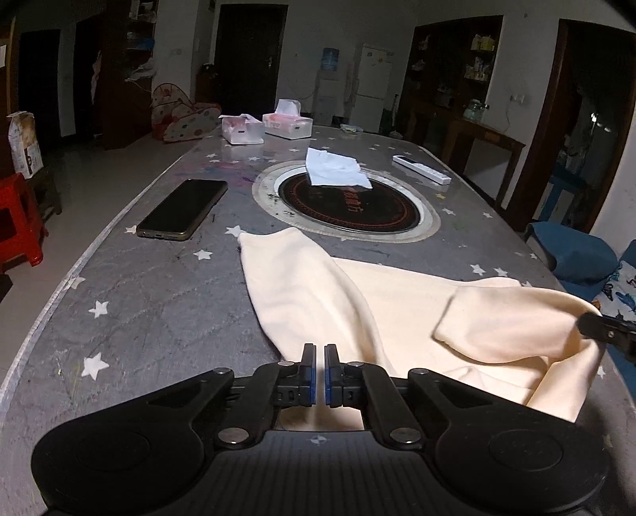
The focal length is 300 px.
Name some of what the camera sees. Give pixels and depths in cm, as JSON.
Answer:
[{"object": "star-patterned table", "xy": [131, 302], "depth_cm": 23.6}, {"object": "cream garment", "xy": [398, 302], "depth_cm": 27.9}]

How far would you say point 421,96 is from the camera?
370.2cm

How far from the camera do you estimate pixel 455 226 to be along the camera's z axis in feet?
1.50

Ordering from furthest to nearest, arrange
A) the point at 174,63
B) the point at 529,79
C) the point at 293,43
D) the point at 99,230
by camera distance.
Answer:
the point at 293,43 > the point at 174,63 > the point at 529,79 > the point at 99,230

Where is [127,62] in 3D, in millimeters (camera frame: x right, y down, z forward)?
(-2304, -2595, 2212)

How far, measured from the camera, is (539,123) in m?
1.66

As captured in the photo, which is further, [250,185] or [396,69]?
[396,69]

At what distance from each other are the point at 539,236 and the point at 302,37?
449.9 centimetres

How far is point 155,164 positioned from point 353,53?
11.518ft

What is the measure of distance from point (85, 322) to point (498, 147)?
3.06 m

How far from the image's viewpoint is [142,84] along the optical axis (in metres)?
2.66

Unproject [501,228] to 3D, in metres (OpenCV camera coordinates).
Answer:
(0.360, -0.099, 0.498)

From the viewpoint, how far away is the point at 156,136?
293.4cm

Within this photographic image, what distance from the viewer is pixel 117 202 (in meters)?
1.70

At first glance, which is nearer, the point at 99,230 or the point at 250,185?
the point at 250,185

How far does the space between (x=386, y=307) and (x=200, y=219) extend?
0.822ft

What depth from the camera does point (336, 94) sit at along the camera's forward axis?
403.8 cm

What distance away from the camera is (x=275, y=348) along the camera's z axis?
22.7 centimetres
